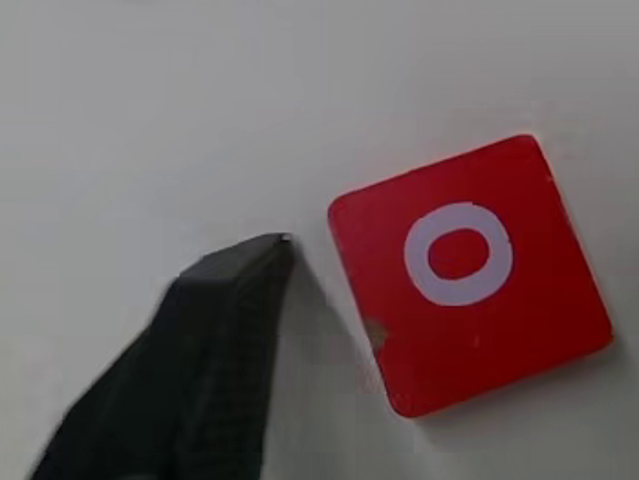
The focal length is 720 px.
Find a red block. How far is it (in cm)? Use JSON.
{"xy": [473, 281], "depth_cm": 10.0}
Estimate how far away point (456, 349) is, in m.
0.098
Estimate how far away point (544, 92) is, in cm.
11.4
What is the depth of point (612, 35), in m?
0.116
